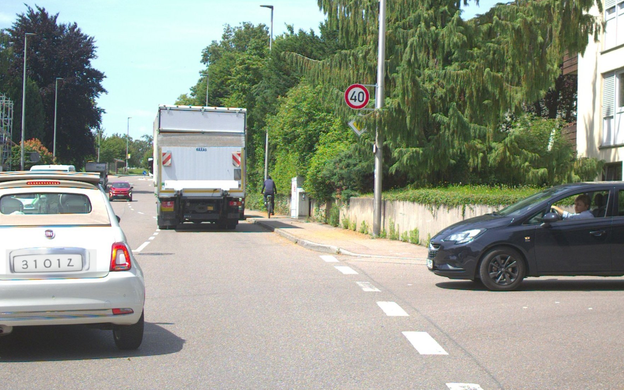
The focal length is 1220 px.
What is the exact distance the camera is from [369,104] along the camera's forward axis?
28.4 metres

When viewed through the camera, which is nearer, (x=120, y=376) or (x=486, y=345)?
(x=120, y=376)

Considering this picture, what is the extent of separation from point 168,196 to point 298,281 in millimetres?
17608

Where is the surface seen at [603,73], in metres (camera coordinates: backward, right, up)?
(-35.93, 8.61, 3.56)

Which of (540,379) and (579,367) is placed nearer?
(540,379)

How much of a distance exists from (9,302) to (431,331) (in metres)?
4.46

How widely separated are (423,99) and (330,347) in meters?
17.3

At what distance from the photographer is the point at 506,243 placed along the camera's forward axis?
1640 centimetres

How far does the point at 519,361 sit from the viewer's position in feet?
33.3

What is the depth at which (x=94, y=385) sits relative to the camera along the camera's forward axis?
8.87m

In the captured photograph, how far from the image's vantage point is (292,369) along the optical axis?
9687 millimetres

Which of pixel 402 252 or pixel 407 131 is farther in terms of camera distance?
pixel 407 131

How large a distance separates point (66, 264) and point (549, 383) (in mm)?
3951

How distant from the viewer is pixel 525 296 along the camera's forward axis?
52.5 feet

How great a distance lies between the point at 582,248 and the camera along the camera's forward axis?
1627 centimetres

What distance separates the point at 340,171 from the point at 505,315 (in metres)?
22.6

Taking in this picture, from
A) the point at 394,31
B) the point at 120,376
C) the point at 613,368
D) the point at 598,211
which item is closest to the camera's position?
the point at 120,376

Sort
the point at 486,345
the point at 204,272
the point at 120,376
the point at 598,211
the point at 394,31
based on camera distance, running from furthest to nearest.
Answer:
the point at 394,31, the point at 204,272, the point at 598,211, the point at 486,345, the point at 120,376

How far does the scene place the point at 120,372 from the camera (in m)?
9.44

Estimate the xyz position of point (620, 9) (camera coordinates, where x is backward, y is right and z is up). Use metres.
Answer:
(-34.94, 8.86, 5.30)

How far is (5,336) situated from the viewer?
31.8 feet

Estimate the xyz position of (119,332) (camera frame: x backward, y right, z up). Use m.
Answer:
(-10.17, -1.60, -1.14)

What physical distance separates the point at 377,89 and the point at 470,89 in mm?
3052
